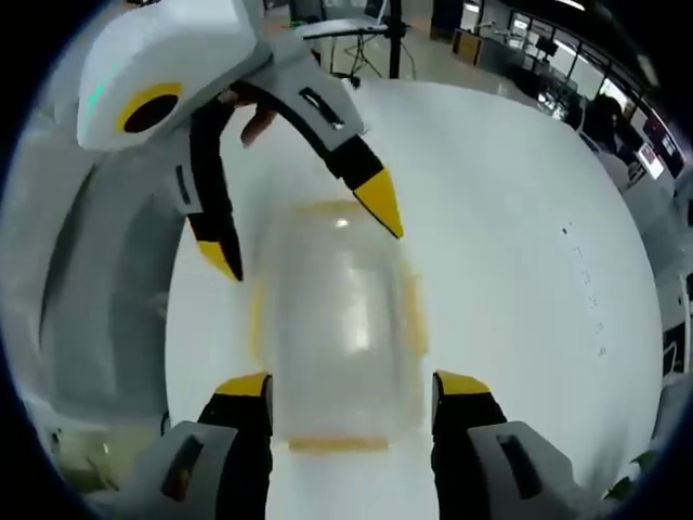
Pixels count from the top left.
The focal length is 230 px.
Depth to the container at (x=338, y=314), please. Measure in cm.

21.6 centimetres

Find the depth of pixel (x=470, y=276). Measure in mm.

227 millimetres

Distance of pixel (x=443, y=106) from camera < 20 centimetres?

nope

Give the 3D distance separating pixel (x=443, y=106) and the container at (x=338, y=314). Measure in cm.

48.2 centimetres

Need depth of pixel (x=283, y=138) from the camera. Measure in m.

0.335 metres

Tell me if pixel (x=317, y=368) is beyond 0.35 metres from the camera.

nope

